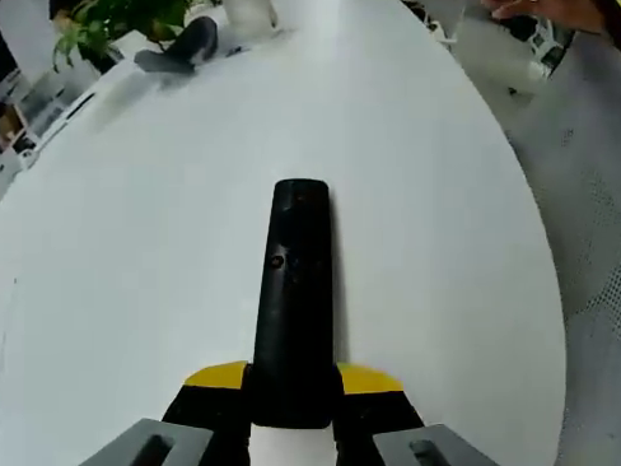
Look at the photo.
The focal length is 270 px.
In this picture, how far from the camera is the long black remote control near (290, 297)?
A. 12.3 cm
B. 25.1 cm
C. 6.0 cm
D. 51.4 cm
A
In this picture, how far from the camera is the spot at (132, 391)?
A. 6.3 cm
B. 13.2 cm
B
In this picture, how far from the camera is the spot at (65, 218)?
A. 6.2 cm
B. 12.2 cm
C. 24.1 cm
C
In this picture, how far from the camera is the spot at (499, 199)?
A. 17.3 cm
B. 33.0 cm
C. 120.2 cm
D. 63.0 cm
A
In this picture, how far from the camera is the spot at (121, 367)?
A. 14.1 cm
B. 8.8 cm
A
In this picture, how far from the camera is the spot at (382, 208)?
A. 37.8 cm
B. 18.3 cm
B
